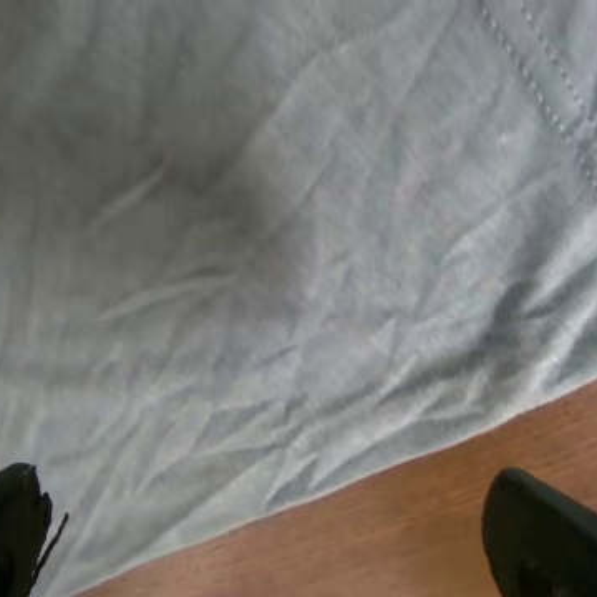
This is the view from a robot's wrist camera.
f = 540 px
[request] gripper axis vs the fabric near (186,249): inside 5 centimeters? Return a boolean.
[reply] True
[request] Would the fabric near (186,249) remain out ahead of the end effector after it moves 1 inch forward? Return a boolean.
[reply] True
